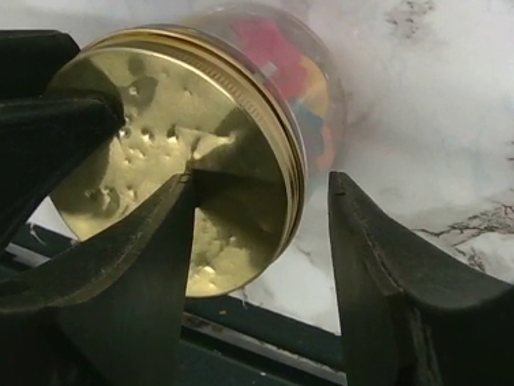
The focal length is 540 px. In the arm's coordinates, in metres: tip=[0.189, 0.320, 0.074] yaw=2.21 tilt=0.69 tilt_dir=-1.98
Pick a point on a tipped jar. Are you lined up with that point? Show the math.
Tipped jar: pixel (314, 108)
Where the gripper would land if it went straight down: (261, 188)
Gap right in the image ≈ 0.006 m
Gap up in the image ≈ 0.016 m
Image right, in the arm's axes = (cos(yaw), sin(yaw)) = (cos(2.21), sin(2.21)) = (-0.597, 0.803)
Image up, in the arm's axes = (-sin(yaw), cos(yaw)) = (-0.803, -0.597)
Move = gap right × image right + gap up × image up = 0.006 × (-0.597, 0.803) + 0.016 × (-0.803, -0.597) = (-0.016, -0.005) m
Goal = tip + move = (0.189, 0.320) + (-0.016, -0.005) = (0.173, 0.315) m
Length of the move = √((-0.016)² + (-0.005)²) = 0.017 m
Lined up (within 0.02 m)? 0.017 < 0.02, so yes
